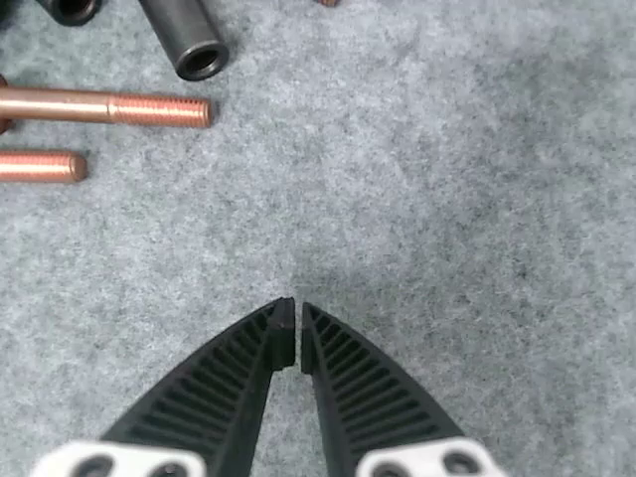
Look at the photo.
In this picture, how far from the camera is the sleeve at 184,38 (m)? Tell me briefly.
Along the camera's viewing axis, the sleeve at 184,38 is 0.133 m out.
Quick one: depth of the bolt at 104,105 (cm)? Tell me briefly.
Along the camera's viewing axis, the bolt at 104,105 is 13.6 cm out.
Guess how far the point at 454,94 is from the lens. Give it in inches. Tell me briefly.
The camera is separated from the point at 454,94 by 5.8 in.
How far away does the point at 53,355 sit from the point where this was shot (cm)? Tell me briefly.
The depth of the point at 53,355 is 13.7 cm.
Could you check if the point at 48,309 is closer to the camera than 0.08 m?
No
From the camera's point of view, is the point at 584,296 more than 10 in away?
No
